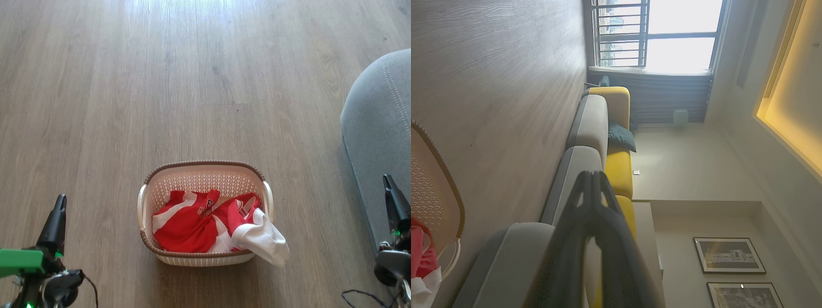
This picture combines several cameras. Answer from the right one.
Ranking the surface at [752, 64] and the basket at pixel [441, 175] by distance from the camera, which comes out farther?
The surface at [752, 64].
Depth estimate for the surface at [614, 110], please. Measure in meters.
Roughly 3.088 meters.
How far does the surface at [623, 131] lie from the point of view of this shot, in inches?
Roughly 120.9 inches.
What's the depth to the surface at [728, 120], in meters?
Roughly 3.835 meters.
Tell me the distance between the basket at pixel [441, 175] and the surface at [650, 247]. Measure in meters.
Roughly 2.005 meters.
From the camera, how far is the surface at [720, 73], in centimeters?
Roughly 365.7 centimeters.
